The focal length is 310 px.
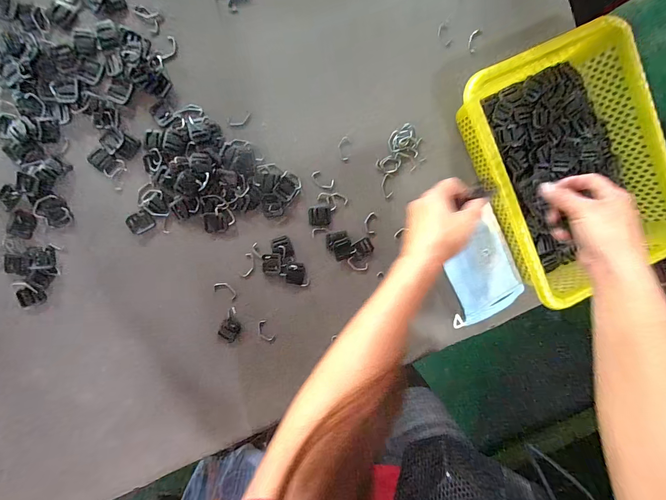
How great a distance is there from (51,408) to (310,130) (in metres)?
0.603

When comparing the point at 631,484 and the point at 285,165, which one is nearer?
the point at 631,484

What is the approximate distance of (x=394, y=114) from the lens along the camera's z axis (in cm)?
49.3

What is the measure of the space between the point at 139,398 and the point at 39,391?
0.159 meters

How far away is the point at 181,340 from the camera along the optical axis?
1.605 ft

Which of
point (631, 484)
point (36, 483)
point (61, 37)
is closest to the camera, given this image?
point (631, 484)

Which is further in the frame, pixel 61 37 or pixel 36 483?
pixel 36 483

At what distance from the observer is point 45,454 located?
495 millimetres

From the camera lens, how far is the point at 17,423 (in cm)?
48.9

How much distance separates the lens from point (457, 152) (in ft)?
1.642

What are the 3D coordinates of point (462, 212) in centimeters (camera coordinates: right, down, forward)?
(13.3, -3.8, 31.7)

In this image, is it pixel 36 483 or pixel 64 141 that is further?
pixel 36 483

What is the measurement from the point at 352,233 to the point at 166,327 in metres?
0.327

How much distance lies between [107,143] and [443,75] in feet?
1.712

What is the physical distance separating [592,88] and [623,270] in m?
0.381

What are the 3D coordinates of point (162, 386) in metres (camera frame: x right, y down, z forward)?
(-0.273, 0.219, 0.496)

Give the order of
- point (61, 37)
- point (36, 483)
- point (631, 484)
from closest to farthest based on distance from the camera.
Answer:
point (631, 484) < point (61, 37) < point (36, 483)

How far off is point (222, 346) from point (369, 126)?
1.385 feet

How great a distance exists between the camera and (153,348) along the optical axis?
1.592ft

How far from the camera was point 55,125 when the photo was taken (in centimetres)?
44.3

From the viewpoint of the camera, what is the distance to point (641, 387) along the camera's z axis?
253 millimetres

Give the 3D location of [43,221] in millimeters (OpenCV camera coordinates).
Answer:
(-423, -41, 451)

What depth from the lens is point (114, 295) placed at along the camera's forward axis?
46.1cm
